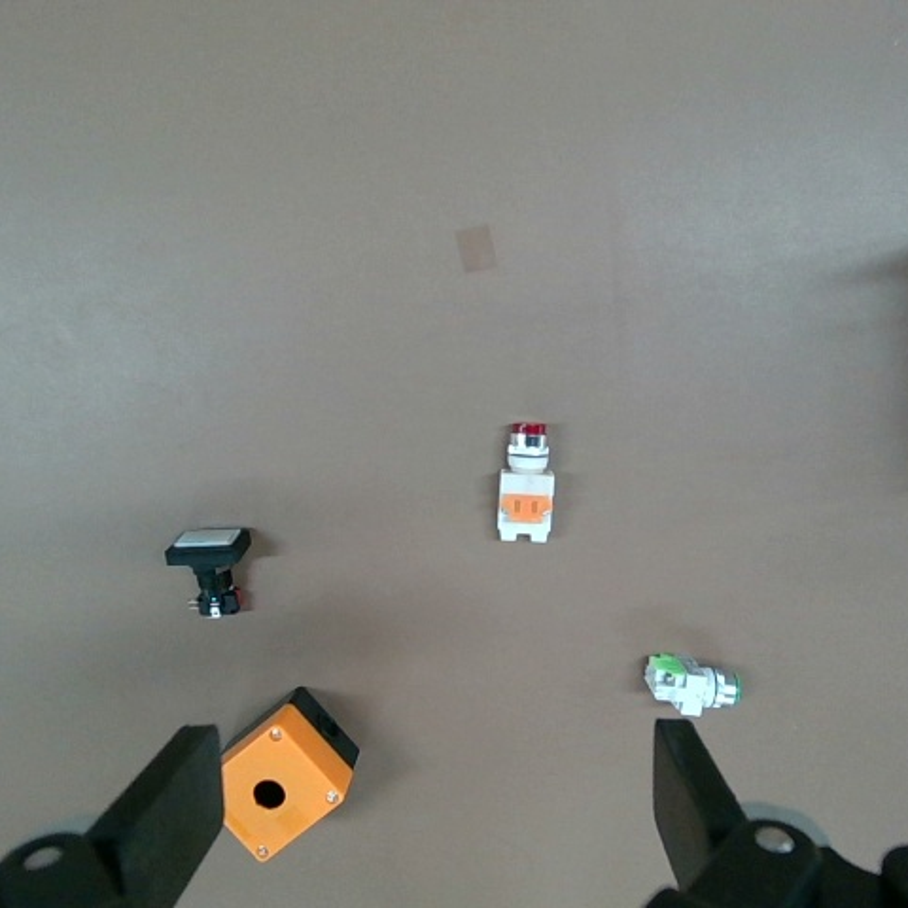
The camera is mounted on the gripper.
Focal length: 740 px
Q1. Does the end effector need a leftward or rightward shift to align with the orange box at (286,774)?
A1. Left for the orange box at (286,774).

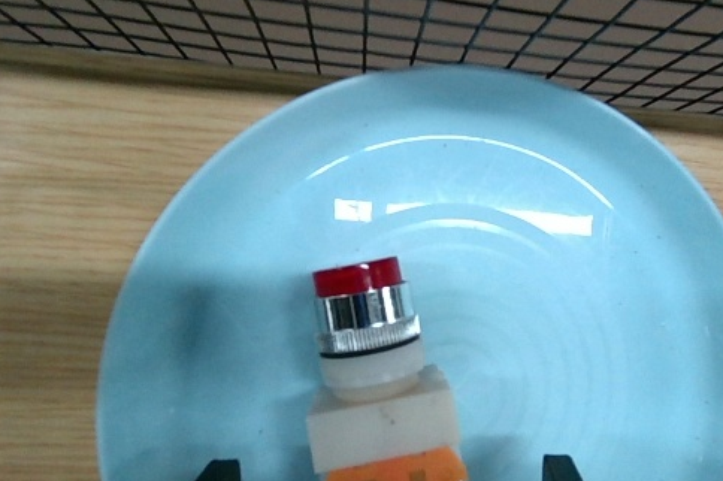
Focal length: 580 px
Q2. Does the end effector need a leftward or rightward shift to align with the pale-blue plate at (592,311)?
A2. Right for the pale-blue plate at (592,311).

